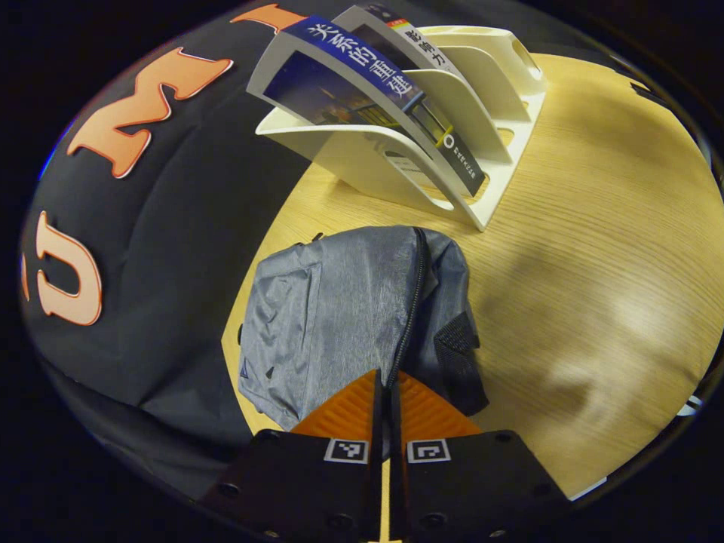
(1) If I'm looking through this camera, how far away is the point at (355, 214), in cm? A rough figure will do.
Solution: about 36 centimeters
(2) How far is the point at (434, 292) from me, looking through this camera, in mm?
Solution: about 188 millimeters
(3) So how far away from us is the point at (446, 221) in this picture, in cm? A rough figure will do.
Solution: about 25 centimeters
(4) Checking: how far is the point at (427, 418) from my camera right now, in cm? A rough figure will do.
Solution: about 8 centimeters
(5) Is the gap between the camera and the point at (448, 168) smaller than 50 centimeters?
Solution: yes
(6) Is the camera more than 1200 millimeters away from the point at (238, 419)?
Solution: no
